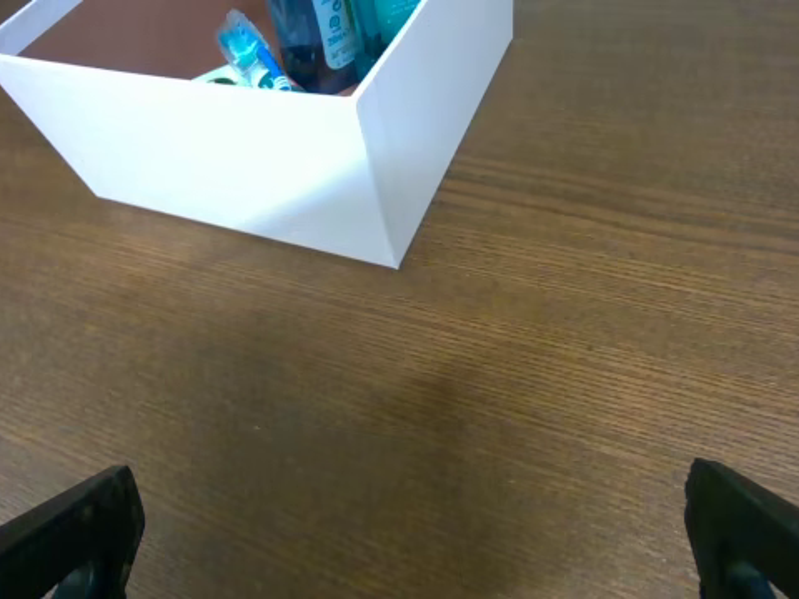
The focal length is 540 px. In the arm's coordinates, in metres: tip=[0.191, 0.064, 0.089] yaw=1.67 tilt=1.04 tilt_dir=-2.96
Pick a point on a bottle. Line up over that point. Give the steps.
Bottle: pixel (328, 75)
Where the gripper would land: (443, 577)
Offset right in the picture: about -0.056 m
Offset up in the picture: about 0.262 m
Picture right, in the arm's axes = (cos(yaw), sin(yaw)) = (cos(1.67), sin(1.67)) = (-0.099, 0.995)
Picture up, in the arm's axes = (-sin(yaw), cos(yaw)) = (-0.995, -0.099)
Move = offset right * picture right + offset up * picture up = -0.056 * (-0.099, 0.995) + 0.262 * (-0.995, -0.099) = (-0.255, -0.082) m
Goal = tip + move = (0.191, 0.064) + (-0.255, -0.082) = (-0.064, -0.018) m
Length of the move = sqrt((-0.255)^2 + (-0.082)^2) = 0.268 m
Lined up before moving (within 0.02 m)? 0.268 >= 0.02, so no
